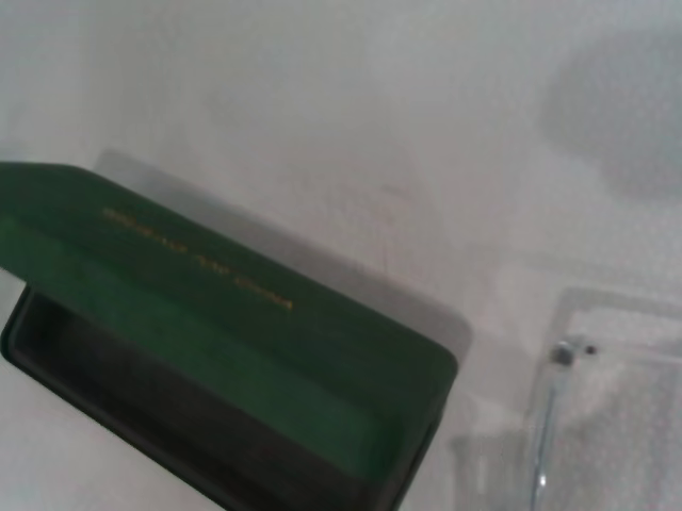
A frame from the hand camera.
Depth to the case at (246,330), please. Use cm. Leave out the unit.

15.4

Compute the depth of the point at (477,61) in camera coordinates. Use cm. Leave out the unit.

21.9

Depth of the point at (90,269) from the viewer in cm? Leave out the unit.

15.8

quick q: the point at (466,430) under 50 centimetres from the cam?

yes

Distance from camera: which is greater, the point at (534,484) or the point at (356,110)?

point at (356,110)

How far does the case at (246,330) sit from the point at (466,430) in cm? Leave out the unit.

8.3

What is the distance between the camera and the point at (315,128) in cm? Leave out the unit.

23.1

